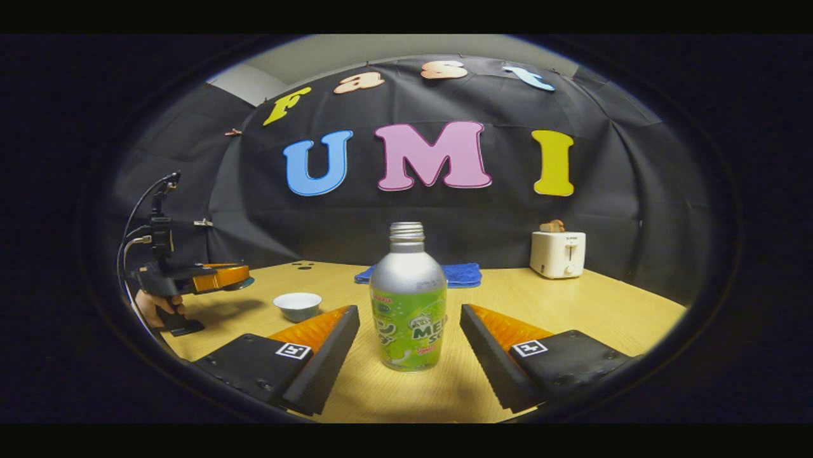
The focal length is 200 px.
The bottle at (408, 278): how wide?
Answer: 5.6 centimetres wide.
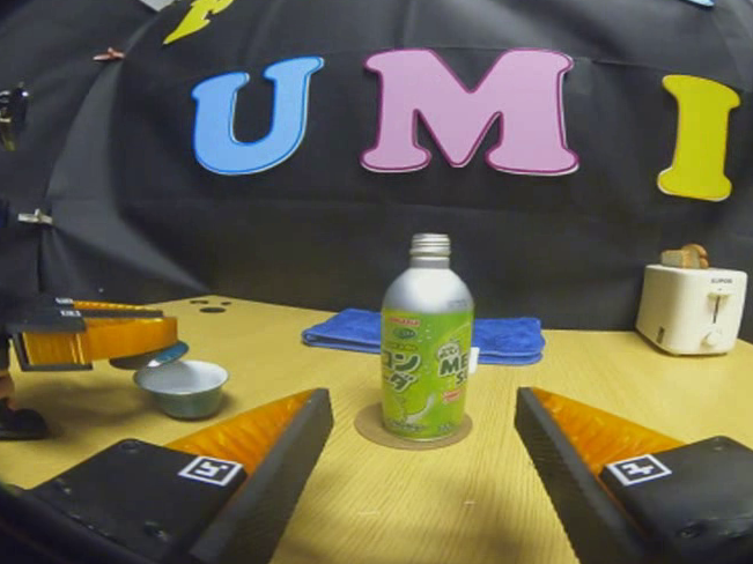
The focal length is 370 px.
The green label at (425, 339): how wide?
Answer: 6.2 centimetres wide.
